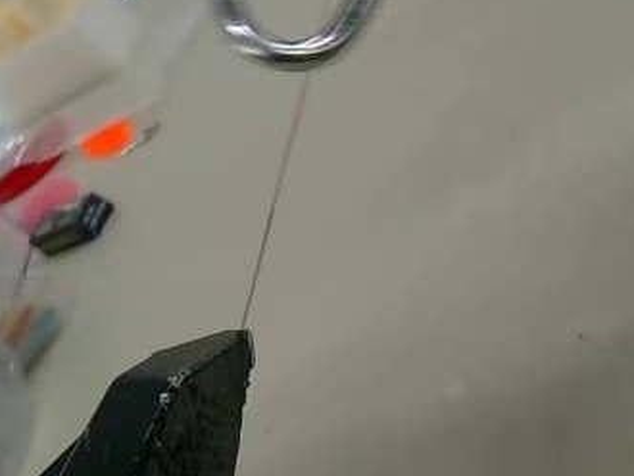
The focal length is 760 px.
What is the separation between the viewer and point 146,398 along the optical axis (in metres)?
0.075

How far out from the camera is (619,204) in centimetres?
23.8

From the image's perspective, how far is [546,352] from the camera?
21.4cm

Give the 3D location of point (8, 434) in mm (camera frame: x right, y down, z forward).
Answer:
(-131, 85, 334)

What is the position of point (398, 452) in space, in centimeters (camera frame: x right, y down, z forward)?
(2.4, 6.3, 22.0)

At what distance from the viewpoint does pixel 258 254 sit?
0.344 m

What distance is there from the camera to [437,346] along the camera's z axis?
0.241 metres

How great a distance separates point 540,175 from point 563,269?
0.049 meters

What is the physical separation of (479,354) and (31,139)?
19.97 inches

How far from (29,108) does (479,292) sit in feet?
1.822

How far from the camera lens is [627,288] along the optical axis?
0.699ft

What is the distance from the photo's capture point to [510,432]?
0.202 metres

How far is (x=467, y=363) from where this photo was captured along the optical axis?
228mm

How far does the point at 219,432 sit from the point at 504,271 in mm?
176

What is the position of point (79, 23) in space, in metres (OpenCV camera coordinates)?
(-0.189, -0.171, 0.649)

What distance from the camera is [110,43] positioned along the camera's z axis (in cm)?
66.3

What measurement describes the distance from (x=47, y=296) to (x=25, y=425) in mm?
108
